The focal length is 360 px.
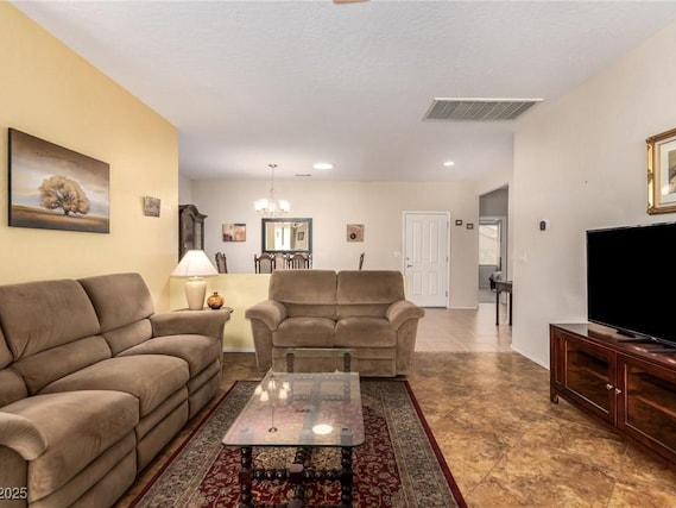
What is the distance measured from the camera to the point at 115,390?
1836 millimetres

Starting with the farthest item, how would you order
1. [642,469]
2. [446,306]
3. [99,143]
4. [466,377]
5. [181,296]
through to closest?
1. [446,306]
2. [181,296]
3. [466,377]
4. [99,143]
5. [642,469]

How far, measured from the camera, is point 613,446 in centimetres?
220

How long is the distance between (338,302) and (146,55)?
2.73 meters

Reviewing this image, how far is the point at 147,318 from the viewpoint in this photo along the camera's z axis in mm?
2995

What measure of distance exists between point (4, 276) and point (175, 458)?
1.42 meters

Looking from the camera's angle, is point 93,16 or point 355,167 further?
point 355,167

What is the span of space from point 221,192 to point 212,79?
15.1ft

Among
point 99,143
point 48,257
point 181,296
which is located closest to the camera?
point 48,257

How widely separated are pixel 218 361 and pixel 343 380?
47.1 inches

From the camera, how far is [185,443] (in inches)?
87.5

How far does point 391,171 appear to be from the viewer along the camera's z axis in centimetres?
639

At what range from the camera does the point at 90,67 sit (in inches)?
107

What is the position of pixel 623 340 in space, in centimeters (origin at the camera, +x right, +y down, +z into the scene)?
(184, 56, 230)

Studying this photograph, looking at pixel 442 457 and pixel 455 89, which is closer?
pixel 442 457

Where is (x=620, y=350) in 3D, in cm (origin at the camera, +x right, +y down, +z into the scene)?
(170, 58, 214)

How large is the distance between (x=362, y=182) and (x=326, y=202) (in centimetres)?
86

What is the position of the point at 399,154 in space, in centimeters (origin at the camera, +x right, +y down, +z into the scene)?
(90, -145, 522)

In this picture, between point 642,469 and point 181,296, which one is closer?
point 642,469

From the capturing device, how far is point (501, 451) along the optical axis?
2.15m

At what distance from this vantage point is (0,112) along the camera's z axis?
2.02 metres

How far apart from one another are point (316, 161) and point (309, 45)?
3.18m

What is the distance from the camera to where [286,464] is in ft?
6.55
